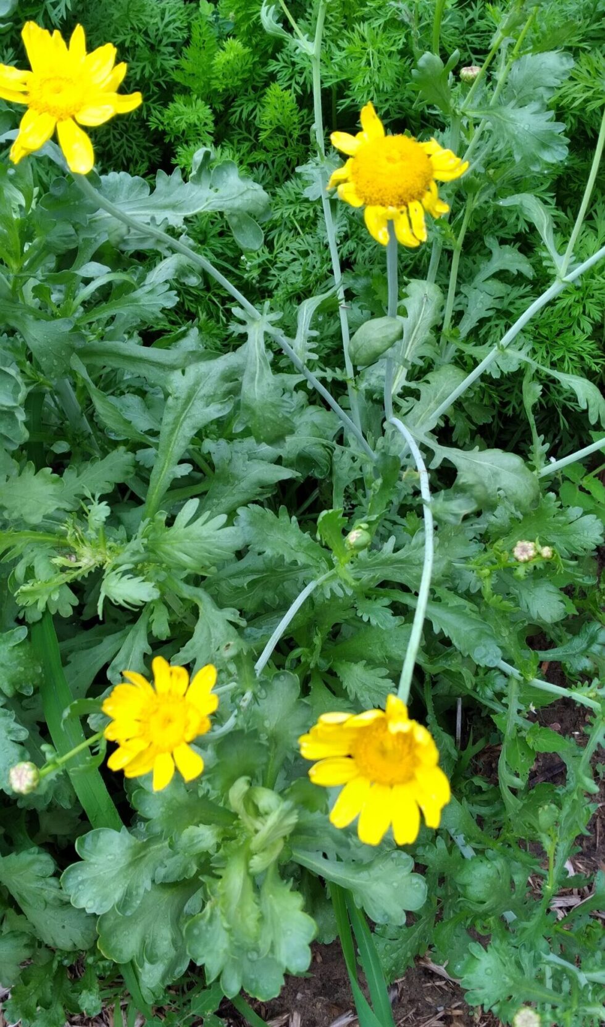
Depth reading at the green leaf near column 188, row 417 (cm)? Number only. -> 43.7
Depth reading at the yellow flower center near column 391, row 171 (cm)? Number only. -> 35.4
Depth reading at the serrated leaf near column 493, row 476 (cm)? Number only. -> 42.9
